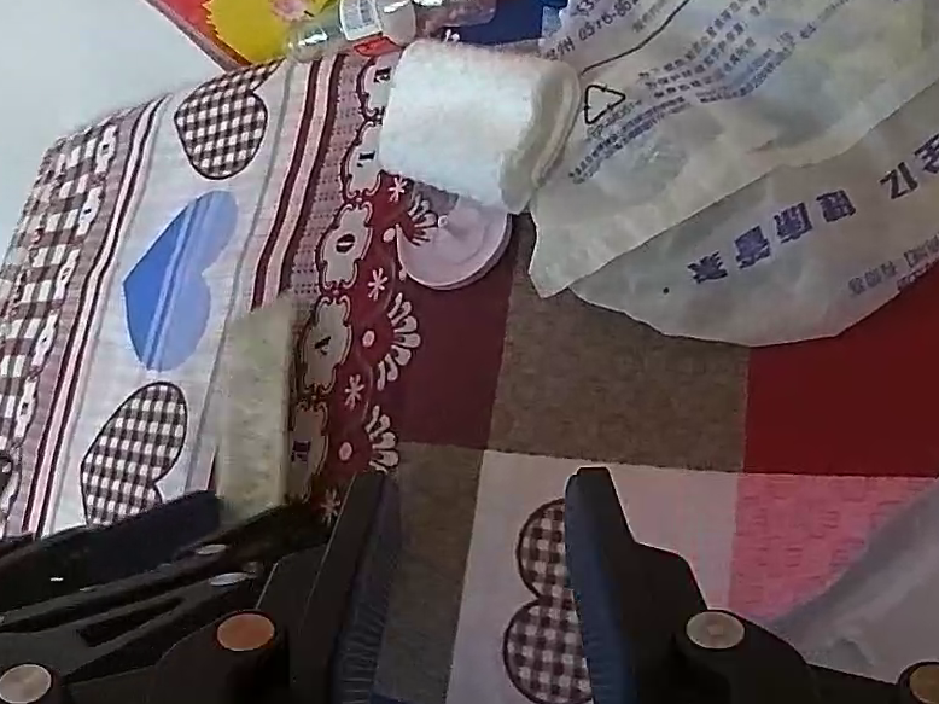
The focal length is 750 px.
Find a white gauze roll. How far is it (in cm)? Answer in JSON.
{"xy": [480, 137], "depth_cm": 22.7}
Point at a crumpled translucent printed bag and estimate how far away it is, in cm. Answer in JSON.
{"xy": [800, 118], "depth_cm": 19.1}
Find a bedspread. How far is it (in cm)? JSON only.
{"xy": [607, 408], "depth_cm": 20.4}
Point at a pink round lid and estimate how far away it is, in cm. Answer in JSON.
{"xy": [456, 245], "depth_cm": 24.8}
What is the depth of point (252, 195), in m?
0.31
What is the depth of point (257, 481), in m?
0.24
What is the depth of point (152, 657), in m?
0.14
